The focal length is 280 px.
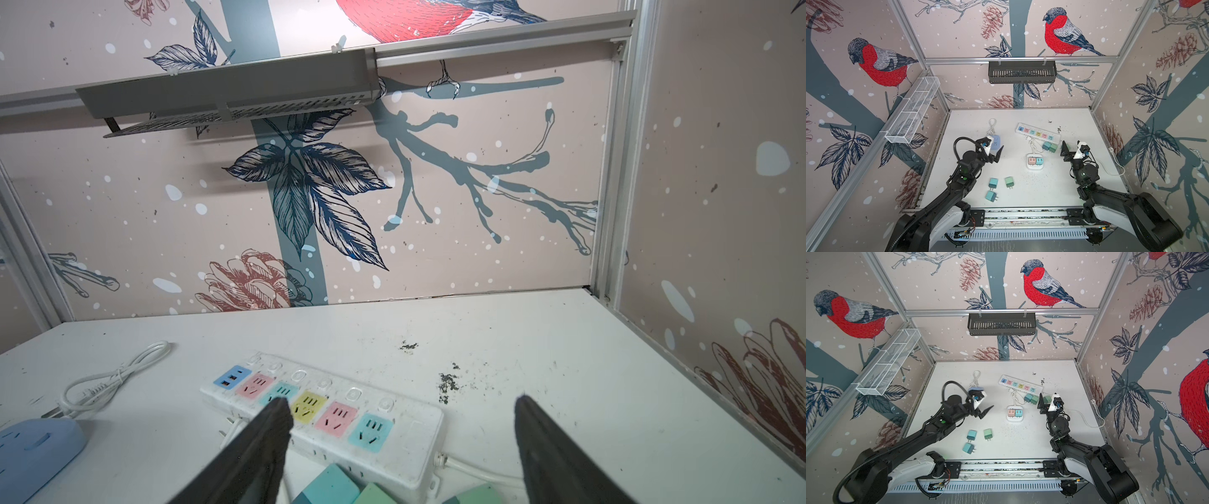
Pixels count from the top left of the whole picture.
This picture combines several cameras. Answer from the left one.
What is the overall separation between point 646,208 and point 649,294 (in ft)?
0.427

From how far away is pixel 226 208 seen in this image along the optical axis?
1.941 ft

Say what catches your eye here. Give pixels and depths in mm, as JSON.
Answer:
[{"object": "strip", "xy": [414, 430], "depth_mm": 274}]

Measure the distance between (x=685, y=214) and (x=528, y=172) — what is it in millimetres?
230

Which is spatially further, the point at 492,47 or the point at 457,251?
the point at 457,251

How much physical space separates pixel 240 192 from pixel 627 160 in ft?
2.368

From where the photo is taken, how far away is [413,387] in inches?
14.21

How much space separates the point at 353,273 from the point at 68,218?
62.4cm

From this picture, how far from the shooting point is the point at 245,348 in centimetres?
47.5

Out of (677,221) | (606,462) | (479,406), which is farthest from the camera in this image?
(677,221)

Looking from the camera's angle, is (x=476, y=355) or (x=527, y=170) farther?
(x=527, y=170)

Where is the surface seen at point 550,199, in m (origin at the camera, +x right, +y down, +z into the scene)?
(0.285, -0.087, 0.543)

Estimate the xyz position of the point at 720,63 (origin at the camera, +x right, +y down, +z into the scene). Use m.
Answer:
(0.362, -0.195, 0.320)

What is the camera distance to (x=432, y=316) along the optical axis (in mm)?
505

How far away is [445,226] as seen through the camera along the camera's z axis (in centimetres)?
57.6

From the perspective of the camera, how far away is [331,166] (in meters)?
0.558

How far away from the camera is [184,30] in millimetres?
502

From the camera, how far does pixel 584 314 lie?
1.532ft
